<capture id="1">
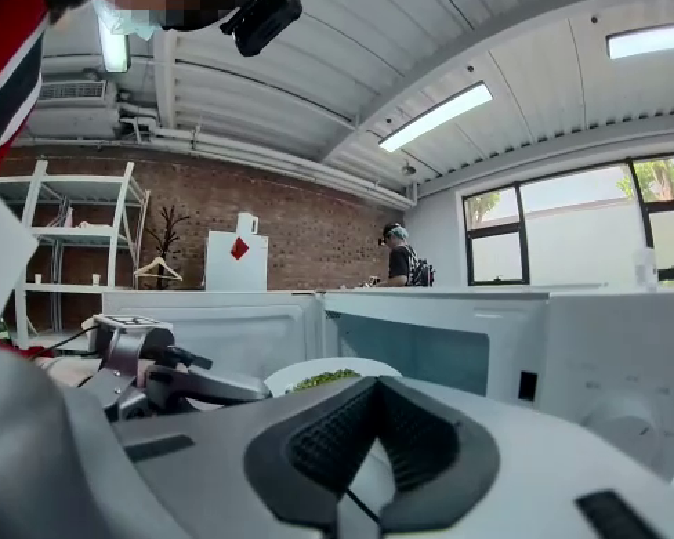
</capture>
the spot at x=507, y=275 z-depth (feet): 6.8
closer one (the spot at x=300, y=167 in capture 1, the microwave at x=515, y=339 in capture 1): microwave at x=515, y=339 in capture 1
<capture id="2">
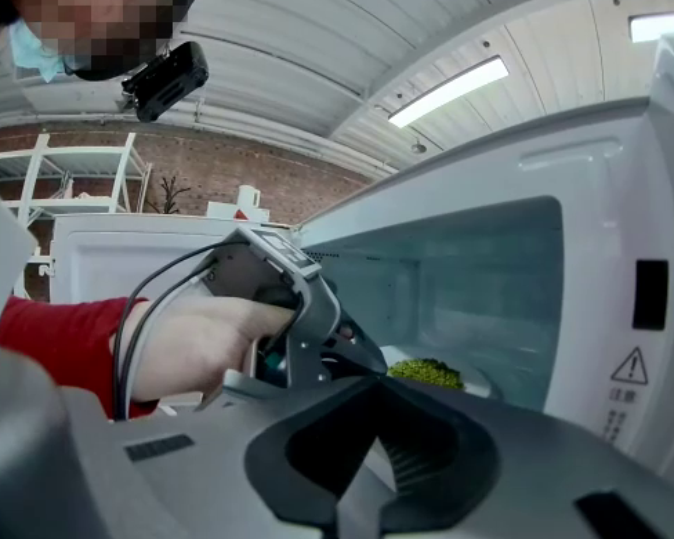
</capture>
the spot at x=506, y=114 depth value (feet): 4.6
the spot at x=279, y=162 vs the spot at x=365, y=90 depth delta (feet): 2.4
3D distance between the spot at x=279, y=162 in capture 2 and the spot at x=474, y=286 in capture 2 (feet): 8.4
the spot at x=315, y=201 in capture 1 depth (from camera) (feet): 8.8
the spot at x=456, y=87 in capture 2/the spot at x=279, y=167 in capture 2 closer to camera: spot at x=456, y=87 in capture 2
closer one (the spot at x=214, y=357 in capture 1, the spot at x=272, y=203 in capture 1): spot at x=214, y=357 in capture 1
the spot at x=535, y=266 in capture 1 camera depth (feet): 5.8
